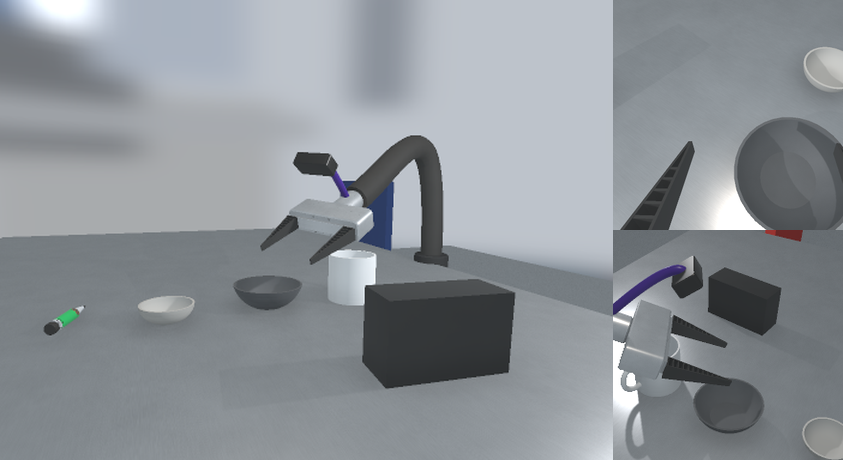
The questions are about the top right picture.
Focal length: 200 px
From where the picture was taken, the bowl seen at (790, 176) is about 21.7 cm away.
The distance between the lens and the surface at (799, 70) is 30.2 cm.
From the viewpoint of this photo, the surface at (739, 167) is 20.0 cm away.
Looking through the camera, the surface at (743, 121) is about 26.2 cm away.
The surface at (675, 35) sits 35.4 cm from the camera.
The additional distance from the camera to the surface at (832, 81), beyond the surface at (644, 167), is 4.3 cm.
